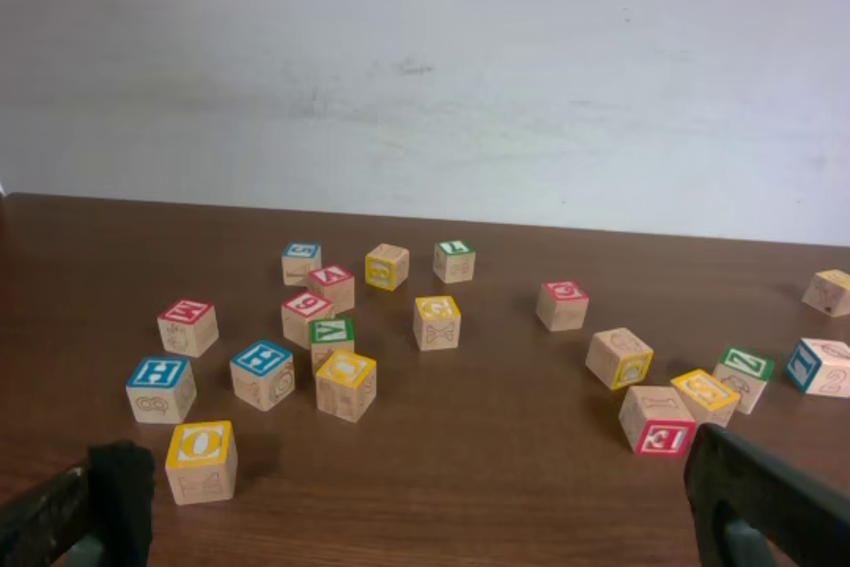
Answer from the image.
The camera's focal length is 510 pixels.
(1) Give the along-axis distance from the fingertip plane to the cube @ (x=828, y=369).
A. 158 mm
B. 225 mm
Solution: B
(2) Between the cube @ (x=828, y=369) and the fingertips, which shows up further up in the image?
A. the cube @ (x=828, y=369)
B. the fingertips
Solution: A
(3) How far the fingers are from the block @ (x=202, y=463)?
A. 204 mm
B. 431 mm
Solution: A
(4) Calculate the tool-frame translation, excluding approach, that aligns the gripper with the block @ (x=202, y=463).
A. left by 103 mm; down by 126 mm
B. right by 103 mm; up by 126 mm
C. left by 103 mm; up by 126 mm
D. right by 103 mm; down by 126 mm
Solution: A
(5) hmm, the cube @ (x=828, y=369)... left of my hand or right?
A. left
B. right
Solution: B
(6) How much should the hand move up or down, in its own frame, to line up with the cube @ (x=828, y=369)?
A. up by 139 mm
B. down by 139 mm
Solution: B
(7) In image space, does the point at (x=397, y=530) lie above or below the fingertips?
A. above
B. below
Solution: B
